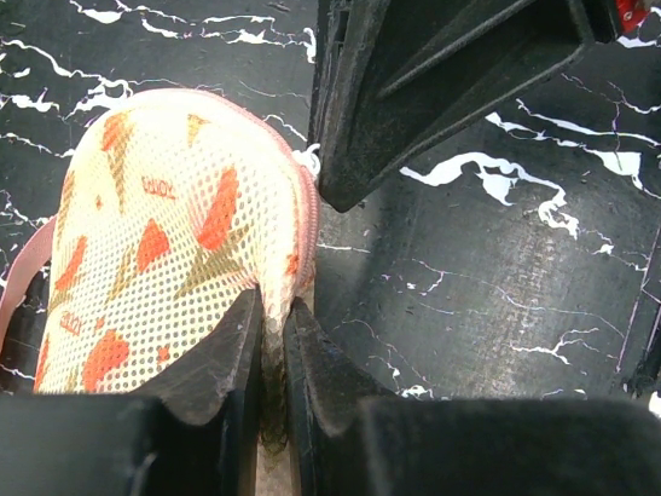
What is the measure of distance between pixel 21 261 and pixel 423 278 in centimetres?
22.2

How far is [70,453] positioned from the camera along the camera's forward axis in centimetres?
3.0

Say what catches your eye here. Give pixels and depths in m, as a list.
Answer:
- laundry bag (164, 238): 0.175 m

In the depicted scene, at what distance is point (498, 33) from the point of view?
14.1 centimetres

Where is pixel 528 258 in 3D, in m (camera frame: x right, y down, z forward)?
(0.099, 0.005, 0.272)

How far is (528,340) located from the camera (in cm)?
26.5

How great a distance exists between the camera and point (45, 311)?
287 mm

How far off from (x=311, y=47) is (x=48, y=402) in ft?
0.978

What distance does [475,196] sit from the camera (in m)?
0.280

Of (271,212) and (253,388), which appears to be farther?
(271,212)

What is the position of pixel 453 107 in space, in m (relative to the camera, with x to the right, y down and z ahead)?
(0.034, -0.039, 0.149)

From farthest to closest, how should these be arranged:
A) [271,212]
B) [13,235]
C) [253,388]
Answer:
[13,235]
[271,212]
[253,388]

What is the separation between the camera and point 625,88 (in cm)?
28.4

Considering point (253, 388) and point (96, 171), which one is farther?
point (96, 171)

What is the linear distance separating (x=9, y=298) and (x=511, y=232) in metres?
0.274

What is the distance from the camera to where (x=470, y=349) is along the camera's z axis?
266 millimetres

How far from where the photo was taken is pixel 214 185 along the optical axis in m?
0.153
